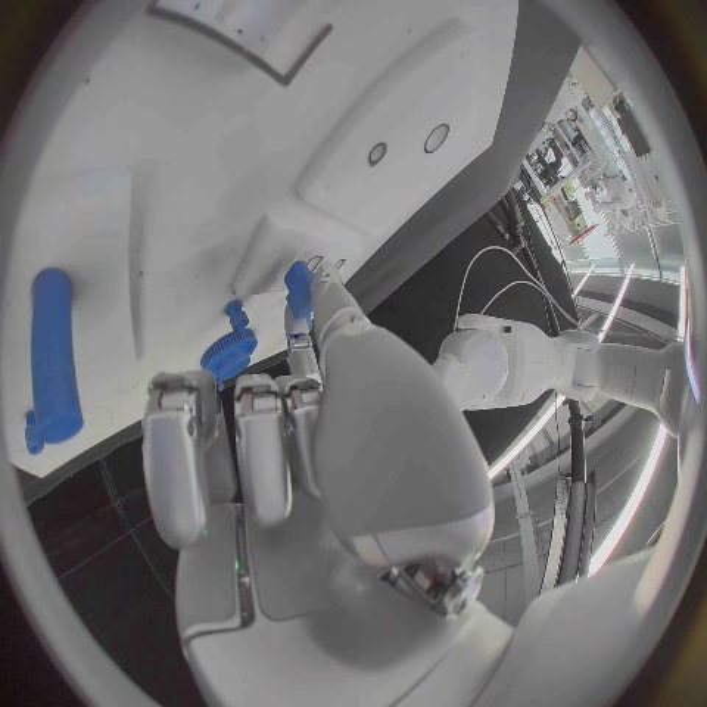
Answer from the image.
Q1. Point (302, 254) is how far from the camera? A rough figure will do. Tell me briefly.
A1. Looks like 13 cm.

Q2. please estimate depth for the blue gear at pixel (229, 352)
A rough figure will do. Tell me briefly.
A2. Looks like 16 cm.

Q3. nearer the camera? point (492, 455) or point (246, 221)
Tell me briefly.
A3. Point (246, 221) is closer.

